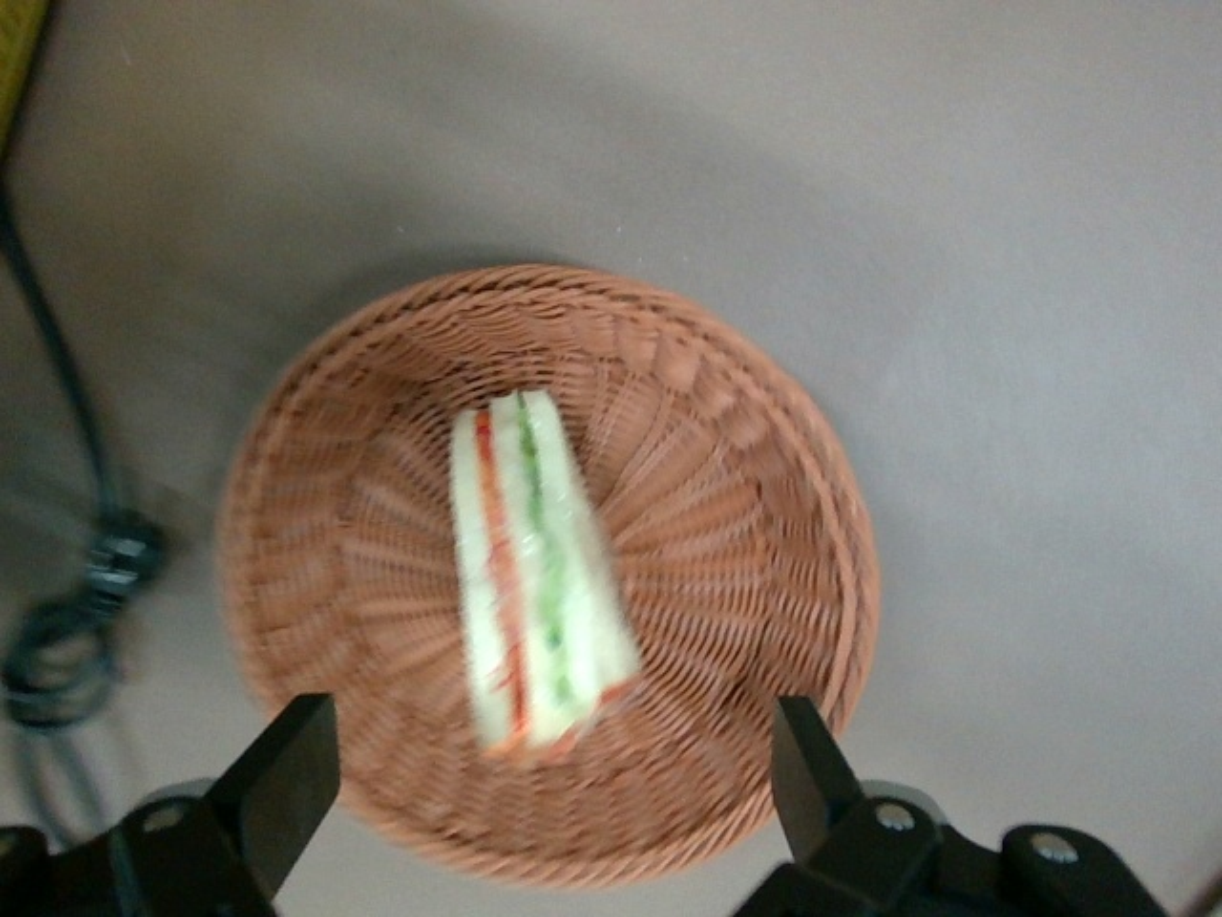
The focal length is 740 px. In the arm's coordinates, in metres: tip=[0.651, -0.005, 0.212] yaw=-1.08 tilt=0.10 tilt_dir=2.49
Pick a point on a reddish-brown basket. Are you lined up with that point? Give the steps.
Reddish-brown basket: at (718, 478)
Where the gripper would land: (625, 494)
Gap right in the picture ≈ 0.044 m
Gap up in the picture ≈ 0.007 m
Picture right, in the arm's axes = (cos(yaw), sin(yaw)) = (cos(-1.08), sin(-1.08)) = (0.471, -0.882)
Picture up, in the arm's axes = (-sin(yaw), cos(yaw)) = (0.882, 0.471)
Move = gap right × picture right + gap up × picture up = 0.044 × (0.471, -0.882) + 0.007 × (0.882, 0.471) = (0.027, -0.036) m
Target = tip + move = (0.651, -0.005) + (0.027, -0.036) = (0.678, -0.041) m
Distance to move = √(0.027² + (-0.036)²) = 0.045 m
Lined up (within 0.02 m)? 0.045 ≥ 0.02, so no
